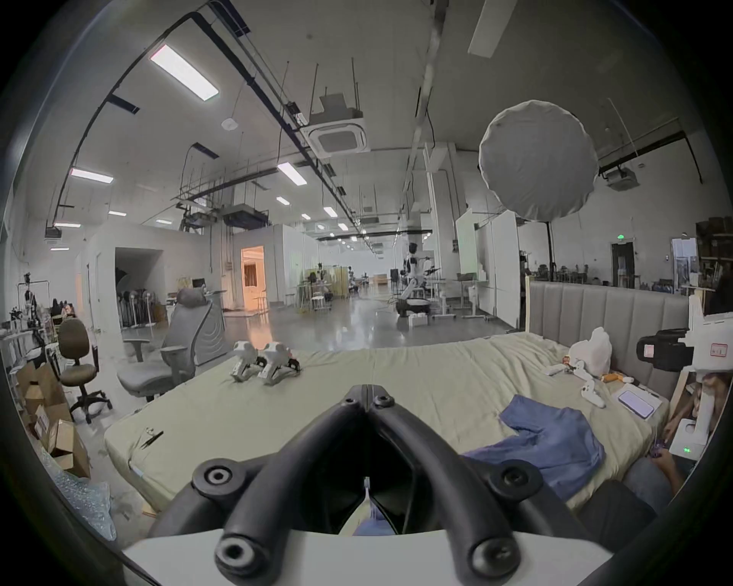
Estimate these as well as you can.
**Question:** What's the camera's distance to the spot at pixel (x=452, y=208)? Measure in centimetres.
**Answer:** 569 cm

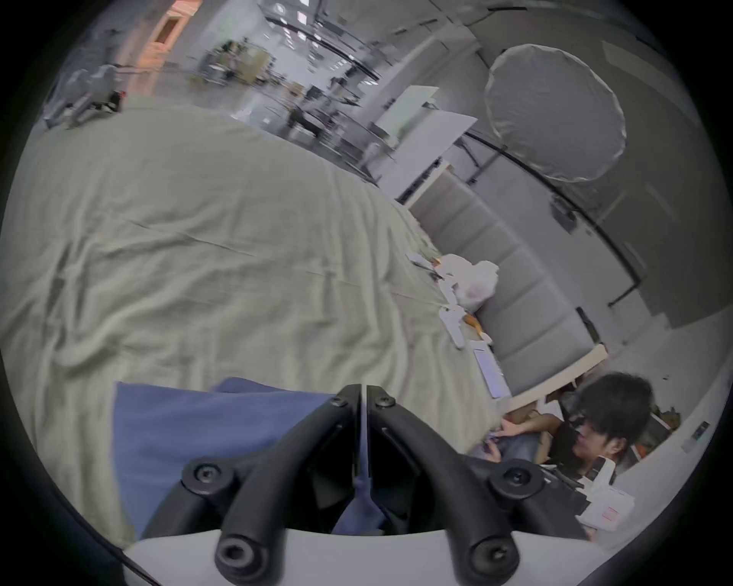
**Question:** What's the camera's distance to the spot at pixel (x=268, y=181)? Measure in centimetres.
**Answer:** 45 cm

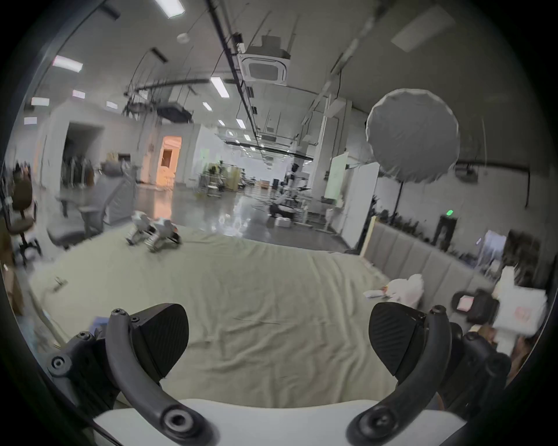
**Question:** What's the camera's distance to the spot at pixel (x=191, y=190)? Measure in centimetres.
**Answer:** 596 cm

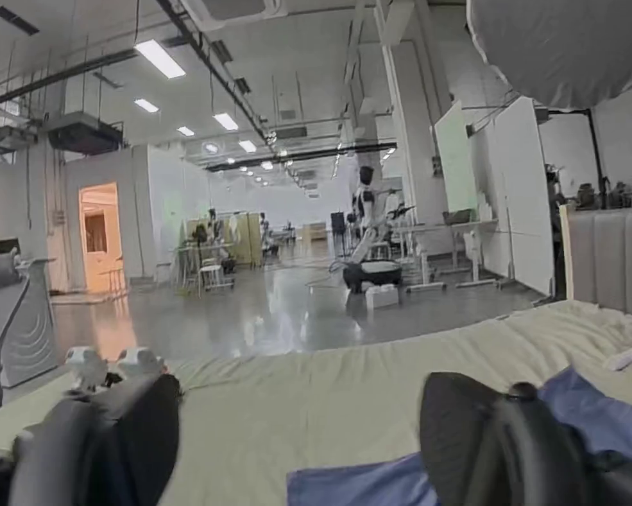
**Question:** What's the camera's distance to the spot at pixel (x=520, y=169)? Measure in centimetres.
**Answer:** 297 cm

